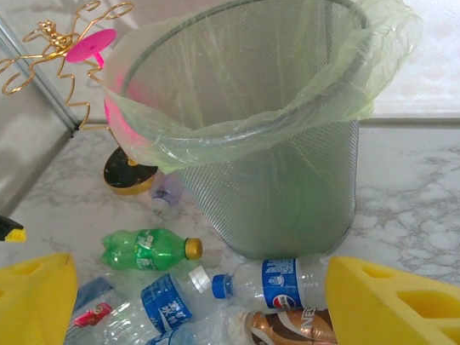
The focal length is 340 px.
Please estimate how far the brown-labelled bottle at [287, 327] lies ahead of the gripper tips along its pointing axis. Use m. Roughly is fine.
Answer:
0.18 m
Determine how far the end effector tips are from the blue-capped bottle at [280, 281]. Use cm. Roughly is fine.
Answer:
34 cm
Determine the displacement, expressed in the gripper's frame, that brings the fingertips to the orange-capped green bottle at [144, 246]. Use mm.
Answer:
84 mm to the left, 270 mm down and 312 mm forward
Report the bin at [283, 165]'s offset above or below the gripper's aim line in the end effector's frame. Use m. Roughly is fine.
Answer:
0.07 m down
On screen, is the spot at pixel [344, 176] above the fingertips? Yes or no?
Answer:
Yes
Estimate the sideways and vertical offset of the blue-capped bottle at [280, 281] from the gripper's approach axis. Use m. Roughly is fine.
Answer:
0.09 m to the right and 0.24 m down
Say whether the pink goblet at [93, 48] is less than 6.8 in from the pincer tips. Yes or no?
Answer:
No
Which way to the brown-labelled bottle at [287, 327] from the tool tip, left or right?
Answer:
Right
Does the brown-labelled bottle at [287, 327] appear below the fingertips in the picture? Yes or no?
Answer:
Yes
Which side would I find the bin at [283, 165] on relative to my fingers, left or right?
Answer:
Right
